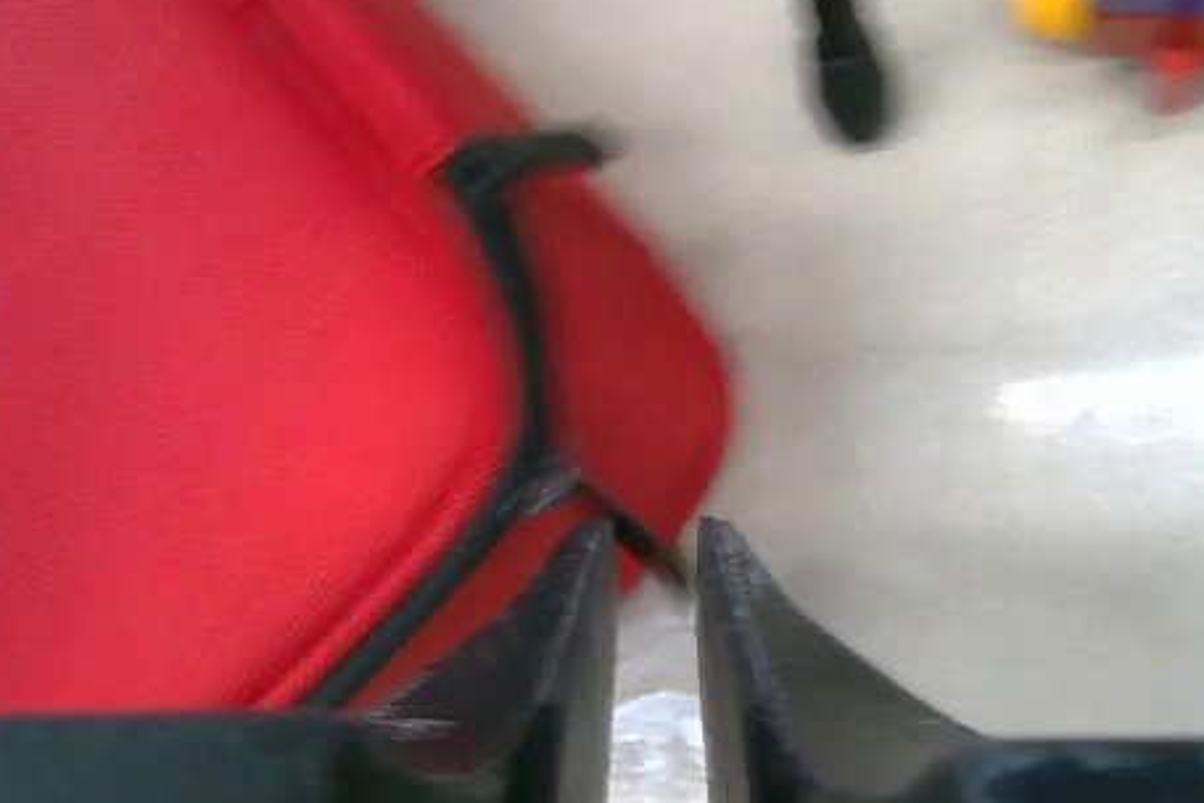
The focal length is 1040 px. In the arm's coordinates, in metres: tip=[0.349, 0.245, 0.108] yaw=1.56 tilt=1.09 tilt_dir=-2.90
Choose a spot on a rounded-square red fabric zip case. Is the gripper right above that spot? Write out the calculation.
Rounded-square red fabric zip case: pixel (236, 349)
Spot straight below the gripper: (836, 559)
Gap right in the picture ≈ -0.074 m
Gap up in the picture ≈ 0.034 m
Picture right, in the arm's axes = (cos(yaw), sin(yaw)) = (cos(1.56), sin(1.56)) = (0.011, 1.000)
Picture up, in the arm's axes = (-sin(yaw), cos(yaw)) = (-1.000, 0.011)
Move = gap right × picture right + gap up × picture up = -0.074 × (0.011, 1.000) + 0.034 × (-1.000, 0.011) = (-0.035, -0.074) m
Target = tip + move = (0.349, 0.245) + (-0.035, -0.074) = (0.314, 0.171) m
Distance to move = √((-0.035)² + (-0.074)²) = 0.082 m
Lined up (within 0.02 m)? 0.082 ≥ 0.02, so no
